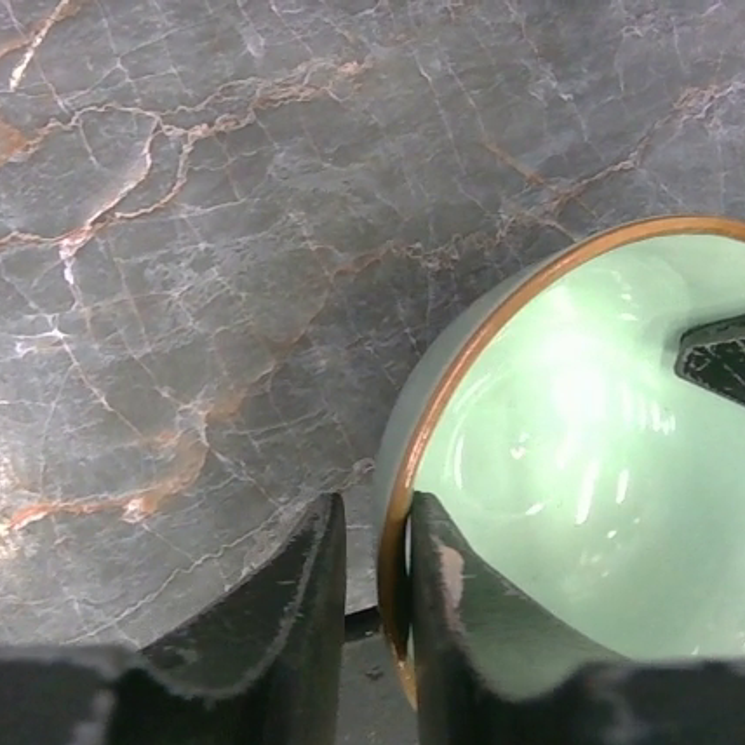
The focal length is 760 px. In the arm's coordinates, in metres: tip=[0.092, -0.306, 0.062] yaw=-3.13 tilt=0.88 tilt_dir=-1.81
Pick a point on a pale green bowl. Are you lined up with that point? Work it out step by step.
Pale green bowl: pixel (646, 503)
Going straight down, the gripper lands at: (317, 483)
Offset right in the picture ≈ 0.077 m
Offset up in the picture ≈ -0.005 m
Picture right, in the arm's axes = (cos(yaw), sin(yaw)) = (cos(-3.13), sin(-3.13)) = (-1.000, -0.012)
Picture up, in the arm's axes = (-sin(yaw), cos(yaw)) = (0.012, -1.000)
Move = offset right · picture right + offset up · picture up = 0.077 · (-1.000, -0.012) + (-0.005) · (0.012, -1.000) = (-0.077, 0.004) m
Target = tip + move = (0.092, -0.306) + (-0.077, 0.004) = (0.015, -0.302) m
Length of the move = √((-0.077)² + 0.004²) = 0.077 m
Lined up (within 0.02 m)? 0.077 ≥ 0.02, so no
